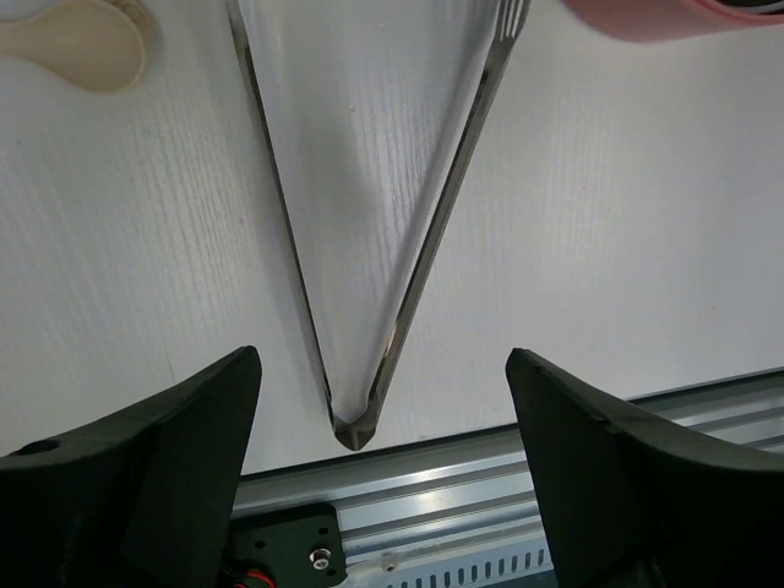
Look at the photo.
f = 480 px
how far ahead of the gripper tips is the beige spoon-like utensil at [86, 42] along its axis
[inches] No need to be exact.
4
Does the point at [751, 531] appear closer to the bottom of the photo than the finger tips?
yes
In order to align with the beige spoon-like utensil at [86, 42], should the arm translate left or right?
left
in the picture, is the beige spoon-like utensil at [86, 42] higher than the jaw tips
yes
